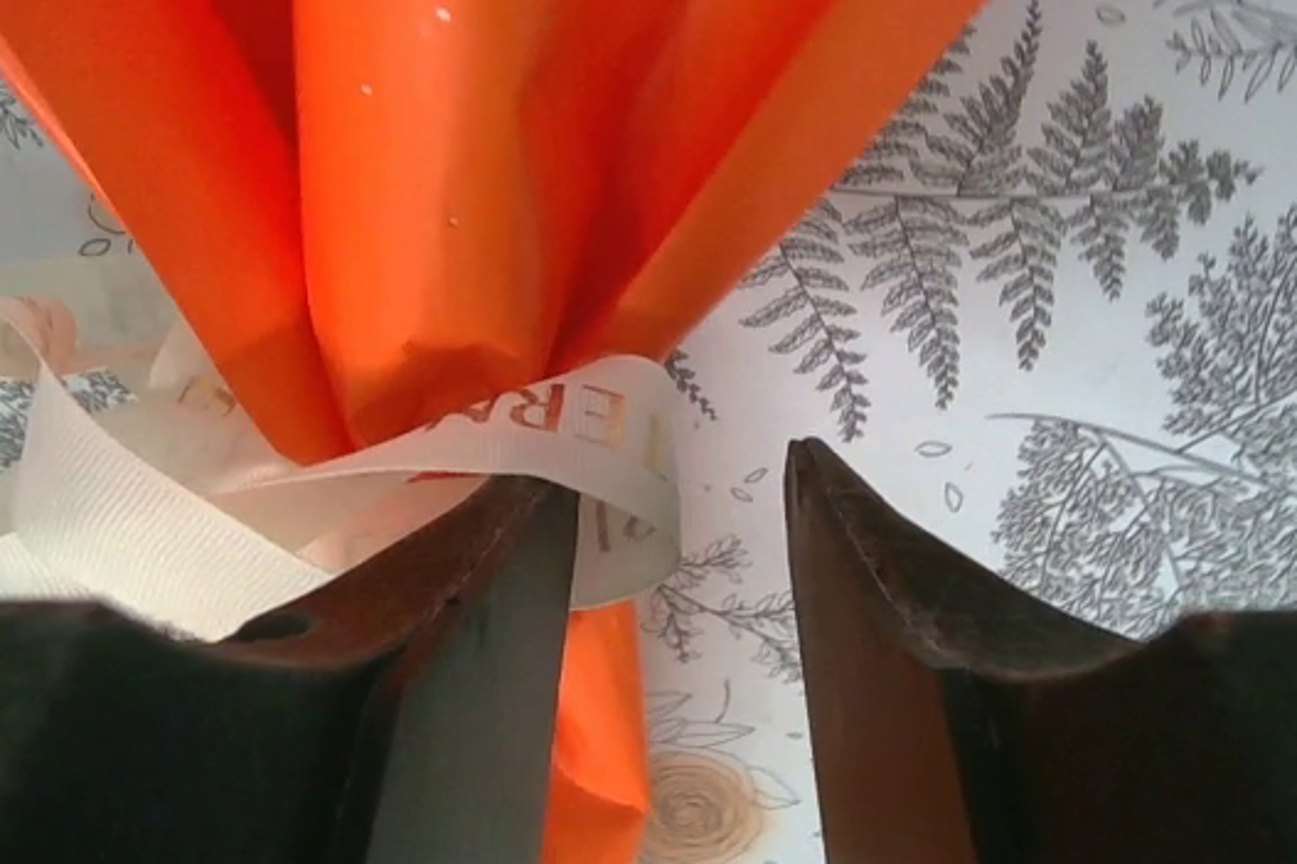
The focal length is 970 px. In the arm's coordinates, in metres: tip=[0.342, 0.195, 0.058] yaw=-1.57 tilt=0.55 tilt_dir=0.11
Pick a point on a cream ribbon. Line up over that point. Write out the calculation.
Cream ribbon: pixel (153, 505)
Going straight down, the gripper lands at: (680, 455)
Gap right in the picture ≈ -0.069 m
Gap up in the picture ≈ 0.001 m
Picture right, in the arm's axes = (cos(yaw), sin(yaw)) = (cos(-1.57), sin(-1.57)) = (0.001, -1.000)
Picture up, in the arm's axes = (-sin(yaw), cos(yaw)) = (1.000, 0.001)
Move = gap right × picture right + gap up × picture up = -0.069 × (0.001, -1.000) + 0.001 × (1.000, 0.001) = (0.001, 0.069) m
Target = tip + move = (0.342, 0.195) + (0.001, 0.069) = (0.343, 0.264) m
Length of the move = √(0.001² + 0.069²) = 0.069 m
Lined up before moving (within 0.02 m)? 0.069 ≥ 0.02, so no
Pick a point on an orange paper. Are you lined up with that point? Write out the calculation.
Orange paper: pixel (449, 57)
Going straight down, the gripper lands at: (680, 455)
Gap right in the picture ≈ -0.023 m
Gap up in the picture ≈ 0.060 m
Picture right, in the arm's axes = (cos(yaw), sin(yaw)) = (cos(-1.57), sin(-1.57)) = (0.001, -1.000)
Picture up, in the arm's axes = (-sin(yaw), cos(yaw)) = (1.000, 0.001)
Move = gap right × picture right + gap up × picture up = -0.023 × (0.001, -1.000) + 0.060 × (1.000, 0.001) = (0.060, 0.023) m
Target = tip + move = (0.342, 0.195) + (0.060, 0.023) = (0.402, 0.218) m
Length of the move = √(0.060² + 0.023²) = 0.064 m
Lined up (within 0.02 m)? 0.064 ≥ 0.02, so no
